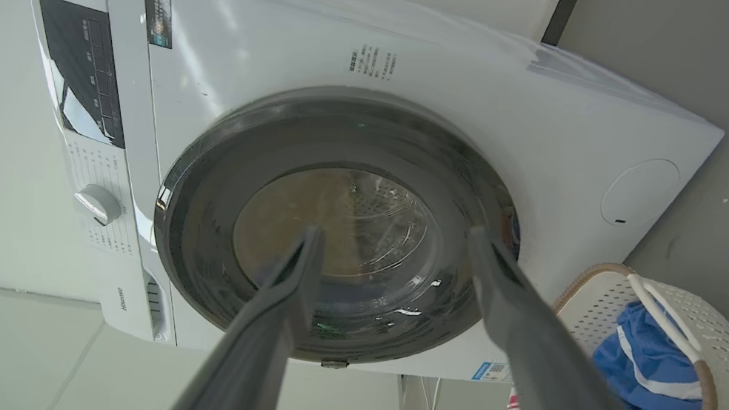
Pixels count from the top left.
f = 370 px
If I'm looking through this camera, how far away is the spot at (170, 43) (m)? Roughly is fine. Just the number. 0.39
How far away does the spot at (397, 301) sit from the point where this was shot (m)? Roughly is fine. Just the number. 0.63
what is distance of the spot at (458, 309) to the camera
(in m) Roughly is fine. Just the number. 0.56
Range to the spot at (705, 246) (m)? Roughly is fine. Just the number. 0.47
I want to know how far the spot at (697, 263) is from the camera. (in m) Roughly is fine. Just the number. 0.47
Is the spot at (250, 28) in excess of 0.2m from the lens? Yep
